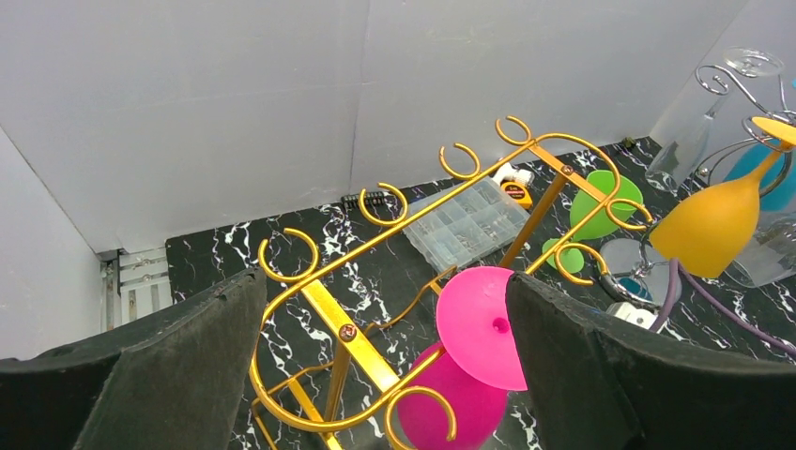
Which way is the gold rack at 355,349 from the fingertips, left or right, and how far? Around 1.6cm to the left.
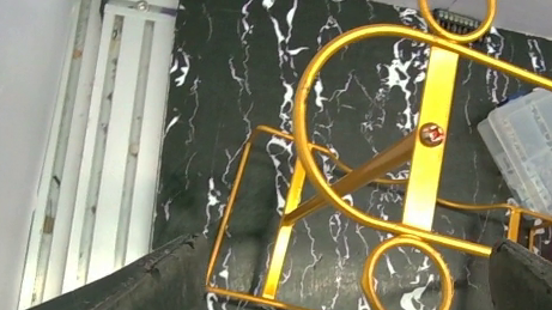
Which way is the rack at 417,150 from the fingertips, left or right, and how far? Around 2.6cm to the right.
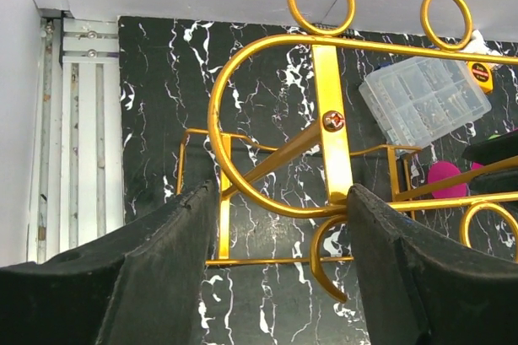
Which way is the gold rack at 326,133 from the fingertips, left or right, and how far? Around 2.0cm to the right.
